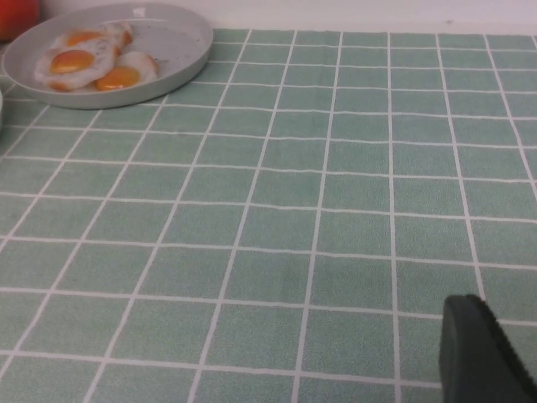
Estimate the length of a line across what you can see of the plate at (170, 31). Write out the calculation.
Real span ≈ 18.5 cm
Opposite edges: (6, 72), (212, 39)
Span in pixels = √((212 - 6)² + (72 - 39)²) = 209 px
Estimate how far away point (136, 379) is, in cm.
24.8
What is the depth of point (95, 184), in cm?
35.7
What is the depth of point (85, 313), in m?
0.278
